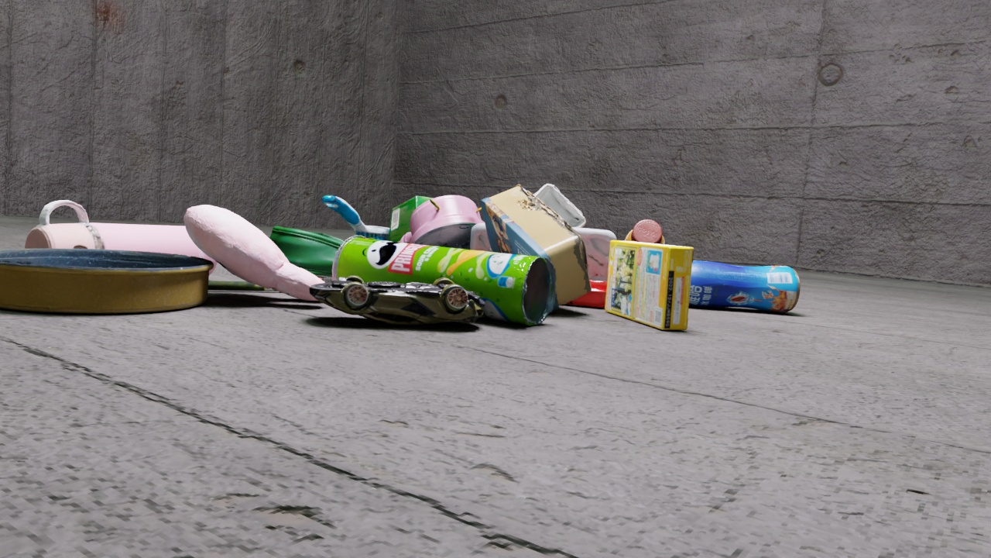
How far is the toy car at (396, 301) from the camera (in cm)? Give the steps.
Edge pixels: (317, 300), (483, 302)
Physical size across the line of sight: about 15.1 cm
Apparent size = sqrt((483 - 317)^2 + (302 - 300)^2) = 166 px
Focal length: about 710 px
Distance = focal length * physical size / apparent size = 710 * 15.1 / 166 = 64.6 cm
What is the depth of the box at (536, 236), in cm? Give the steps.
Edge pixels: (483, 198), (589, 291)
Physical size across the line of sight: about 16.7 cm
Apparent size = sqrt((589 - 483)^2 + (291 - 198)^2) = 141 px
Distance = focal length * physical size / apparent size = 710 * 16.7 / 141 = 84.1 cm
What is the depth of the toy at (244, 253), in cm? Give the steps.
Edge pixels: (187, 209), (313, 301)
Physical size across the line of sight: about 15.9 cm
Apparent size = sqrt((313 - 187)^2 + (301 - 209)^2) = 156 px
Distance = focal length * physical size / apparent size = 710 * 15.9 / 156 = 72.4 cm
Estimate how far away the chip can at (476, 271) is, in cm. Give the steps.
Edge pixels: (332, 266), (552, 294)
Physical size across the line of sight: about 23.2 cm
Apparent size = sqrt((552 - 332)^2 + (294 - 266)^2) = 222 px
Distance = focal length * physical size / apparent size = 710 * 23.2 / 222 = 74.2 cm
